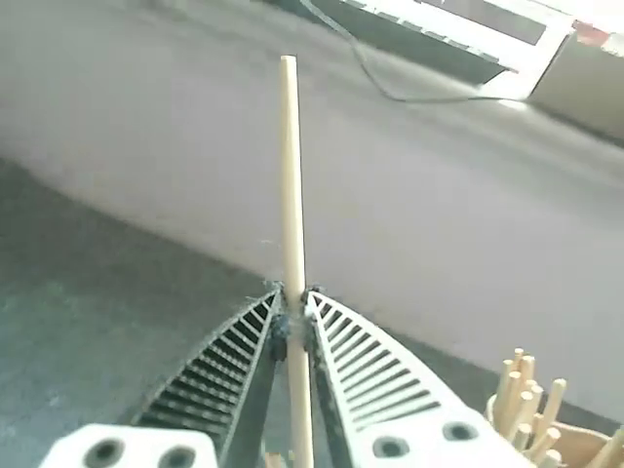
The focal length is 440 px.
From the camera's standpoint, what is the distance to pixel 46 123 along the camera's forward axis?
486mm

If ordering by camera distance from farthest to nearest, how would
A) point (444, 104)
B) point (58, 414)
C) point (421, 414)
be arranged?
1. point (444, 104)
2. point (58, 414)
3. point (421, 414)

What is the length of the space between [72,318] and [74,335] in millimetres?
20

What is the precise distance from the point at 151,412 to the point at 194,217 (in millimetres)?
432

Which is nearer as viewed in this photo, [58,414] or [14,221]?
[58,414]

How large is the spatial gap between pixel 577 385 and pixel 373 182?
32.3cm

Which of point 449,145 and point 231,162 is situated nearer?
point 449,145

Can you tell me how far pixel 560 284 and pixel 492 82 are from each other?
21.4cm

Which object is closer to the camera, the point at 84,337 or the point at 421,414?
the point at 421,414

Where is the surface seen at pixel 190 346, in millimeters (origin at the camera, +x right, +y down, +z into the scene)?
(-111, 102, 403)

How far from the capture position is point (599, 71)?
1.044 feet

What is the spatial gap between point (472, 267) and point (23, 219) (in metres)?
0.466

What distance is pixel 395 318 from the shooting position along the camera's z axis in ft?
1.640

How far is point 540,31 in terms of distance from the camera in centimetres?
63.5

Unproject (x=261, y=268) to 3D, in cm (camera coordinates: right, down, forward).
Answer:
(-5.8, 3.9, 50.9)

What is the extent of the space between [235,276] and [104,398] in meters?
0.192

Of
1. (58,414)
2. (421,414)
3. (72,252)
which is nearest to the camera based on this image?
(421,414)

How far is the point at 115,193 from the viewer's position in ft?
1.664

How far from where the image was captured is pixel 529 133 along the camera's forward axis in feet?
1.192

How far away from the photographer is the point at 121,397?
0.344 m

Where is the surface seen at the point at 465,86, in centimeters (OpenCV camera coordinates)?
(12.2, -11.8, 35.2)

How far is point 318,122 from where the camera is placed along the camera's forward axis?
418mm

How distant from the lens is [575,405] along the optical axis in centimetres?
50.0
